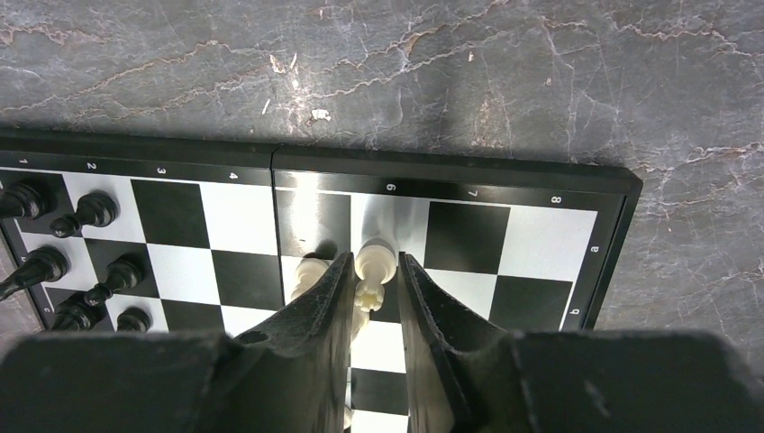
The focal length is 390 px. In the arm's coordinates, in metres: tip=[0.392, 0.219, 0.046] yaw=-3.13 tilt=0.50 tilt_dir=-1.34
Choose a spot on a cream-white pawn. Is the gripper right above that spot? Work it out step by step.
Cream-white pawn: pixel (375, 263)
Where the gripper would land: (377, 254)
Offset right in the picture ≈ -0.001 m
Offset up in the picture ≈ -0.003 m
Picture right, in the arm's axes = (cos(yaw), sin(yaw)) = (cos(-3.13), sin(-3.13)) = (-1.000, -0.012)
Picture up, in the arm's axes = (-sin(yaw), cos(yaw)) = (0.012, -1.000)
Move = offset right × picture right + offset up × picture up = -0.001 × (-1.000, -0.012) + (-0.003) × (0.012, -1.000) = (0.001, 0.003) m
New position = tip + move = (0.392, 0.219) + (0.001, 0.003) = (0.393, 0.222) m
Distance to move = √(0.001² + 0.003²) = 0.003 m
Lined up (within 0.02 m)? 0.003 < 0.02, so yes
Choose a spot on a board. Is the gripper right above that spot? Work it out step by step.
Board: pixel (510, 227)
Where the gripper would land: (377, 254)
Offset right in the picture ≈ 0.052 m
Offset up in the picture ≈ 0.009 m
Picture right, in the arm's axes = (cos(yaw), sin(yaw)) = (cos(-3.13), sin(-3.13)) = (-1.000, -0.012)
Picture up, in the arm's axes = (-sin(yaw), cos(yaw)) = (0.012, -1.000)
Move = offset right × picture right + offset up × picture up = 0.052 × (-1.000, -0.012) + 0.009 × (0.012, -1.000) = (-0.052, -0.010) m
New position = tip + move = (0.392, 0.219) + (-0.052, -0.010) = (0.340, 0.209) m
Distance to move = √((-0.052)² + (-0.010)²) = 0.053 m
Lined up (within 0.02 m)? 0.053 ≥ 0.02, so no
